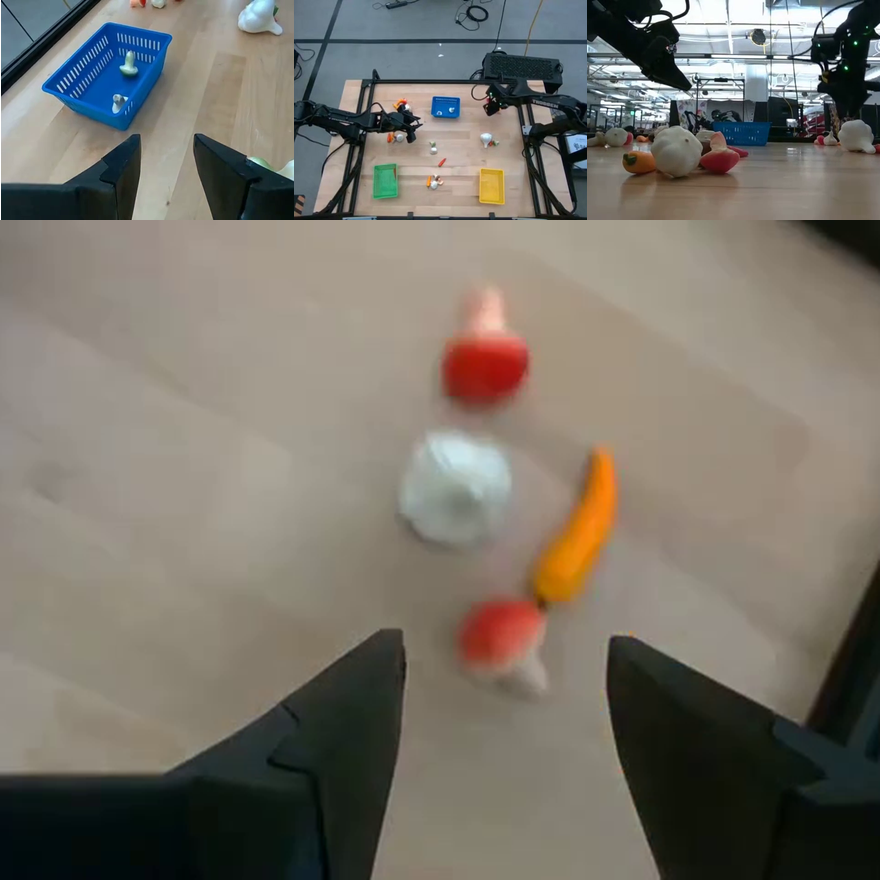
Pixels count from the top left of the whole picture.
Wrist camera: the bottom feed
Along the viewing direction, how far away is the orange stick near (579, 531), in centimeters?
I'd estimate 19.2 cm.
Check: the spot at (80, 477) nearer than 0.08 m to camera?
No
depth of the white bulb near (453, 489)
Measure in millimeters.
The white bulb near (453, 489) sits about 180 mm away.
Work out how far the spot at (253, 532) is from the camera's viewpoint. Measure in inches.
Looks like 7.5 in.
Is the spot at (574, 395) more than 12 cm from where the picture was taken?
Yes
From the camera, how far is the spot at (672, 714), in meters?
Around 0.080 m.
